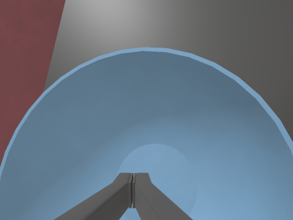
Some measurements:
The distance from the bowl located at x=153, y=132 to the surface at x=19, y=151 is 11.4 centimetres.
For the surface at x=13, y=115 versus the bowl located at x=153, y=132, closer to the camera is the bowl located at x=153, y=132.
Between the surface at x=228, y=89 and the surface at x=64, y=66, the one closer to the camera is the surface at x=228, y=89.
